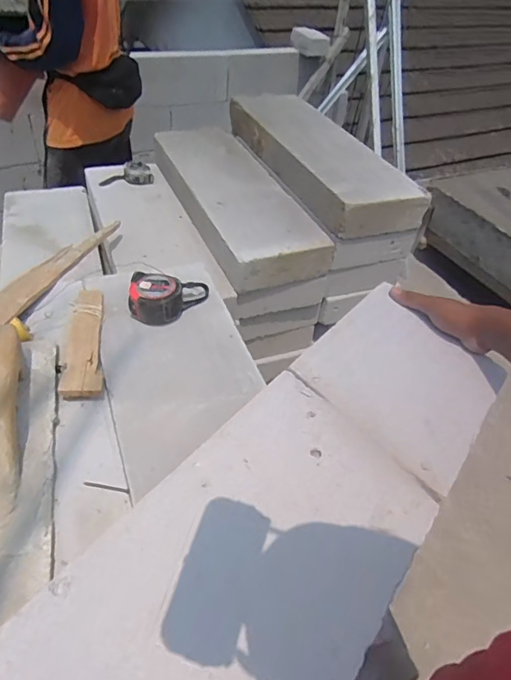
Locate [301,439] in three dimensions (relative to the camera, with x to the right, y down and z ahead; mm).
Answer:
(44, 94, 448)

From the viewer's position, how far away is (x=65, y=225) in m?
1.172

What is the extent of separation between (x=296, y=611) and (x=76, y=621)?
15.4 cm

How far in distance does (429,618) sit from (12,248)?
1.494 meters

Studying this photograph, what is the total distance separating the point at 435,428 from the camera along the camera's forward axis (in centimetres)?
50.9

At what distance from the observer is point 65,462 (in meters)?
0.523

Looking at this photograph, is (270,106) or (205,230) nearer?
(205,230)

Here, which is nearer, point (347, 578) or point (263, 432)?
point (347, 578)

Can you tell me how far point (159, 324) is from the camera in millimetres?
691

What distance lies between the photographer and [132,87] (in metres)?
1.637

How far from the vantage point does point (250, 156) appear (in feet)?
3.976

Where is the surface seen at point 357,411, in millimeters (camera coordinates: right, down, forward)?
(106, 74, 491)

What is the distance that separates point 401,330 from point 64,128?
4.791 feet

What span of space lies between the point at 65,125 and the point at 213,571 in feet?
5.306

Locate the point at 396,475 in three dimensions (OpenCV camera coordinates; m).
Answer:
(0.136, 0.131, 0.456)

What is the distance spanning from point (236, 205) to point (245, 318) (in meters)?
0.245

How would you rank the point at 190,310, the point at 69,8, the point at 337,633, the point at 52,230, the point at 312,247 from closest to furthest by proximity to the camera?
1. the point at 337,633
2. the point at 190,310
3. the point at 312,247
4. the point at 52,230
5. the point at 69,8

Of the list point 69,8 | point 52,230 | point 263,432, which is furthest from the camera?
point 69,8

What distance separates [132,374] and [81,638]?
1.158 ft

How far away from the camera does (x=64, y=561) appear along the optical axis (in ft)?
1.458

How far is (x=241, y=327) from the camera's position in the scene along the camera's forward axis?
1.003 m

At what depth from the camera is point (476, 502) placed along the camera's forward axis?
161.9cm

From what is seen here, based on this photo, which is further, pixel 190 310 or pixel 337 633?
pixel 190 310
